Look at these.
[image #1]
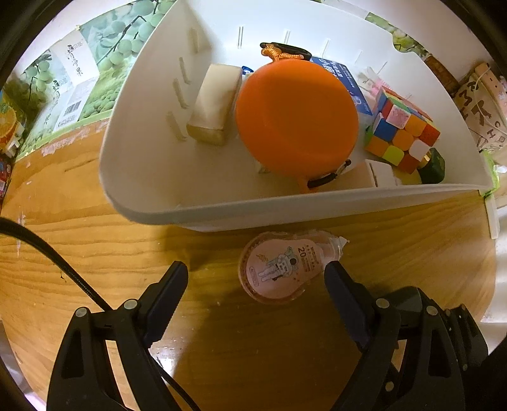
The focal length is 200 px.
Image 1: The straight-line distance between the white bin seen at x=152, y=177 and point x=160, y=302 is 5.8cm.
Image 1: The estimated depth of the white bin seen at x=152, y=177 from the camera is 8.2cm.
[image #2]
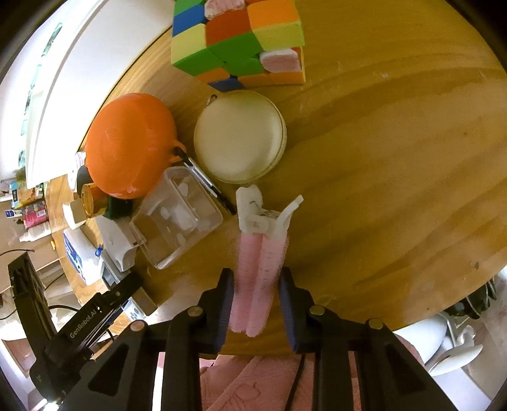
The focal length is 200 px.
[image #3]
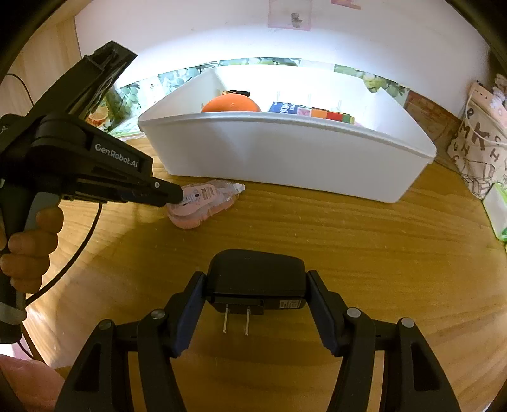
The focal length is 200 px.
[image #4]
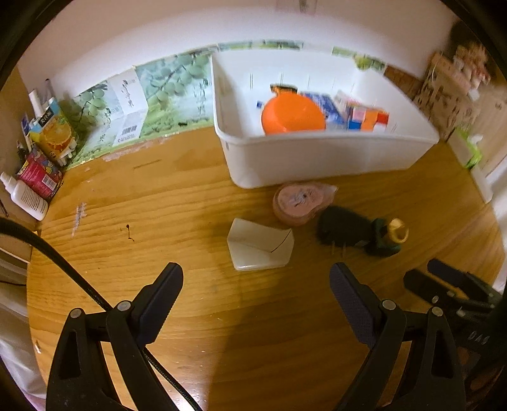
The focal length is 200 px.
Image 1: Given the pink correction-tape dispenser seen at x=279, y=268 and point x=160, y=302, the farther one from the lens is the pink correction-tape dispenser seen at x=279, y=268.
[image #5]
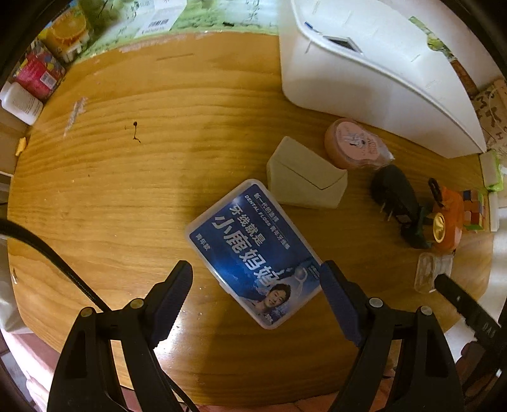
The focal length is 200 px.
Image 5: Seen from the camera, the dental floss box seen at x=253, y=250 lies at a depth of 11.1cm.
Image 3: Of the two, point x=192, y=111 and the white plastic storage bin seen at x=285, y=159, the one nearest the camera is the white plastic storage bin seen at x=285, y=159.
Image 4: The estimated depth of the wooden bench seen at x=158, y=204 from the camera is 21.0cm.
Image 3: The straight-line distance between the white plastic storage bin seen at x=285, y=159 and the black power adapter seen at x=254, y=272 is 10.9cm.
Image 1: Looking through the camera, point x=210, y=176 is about 13.5cm away.
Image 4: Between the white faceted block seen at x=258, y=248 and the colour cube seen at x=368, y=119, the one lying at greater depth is the colour cube.
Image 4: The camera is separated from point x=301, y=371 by 13.5cm.
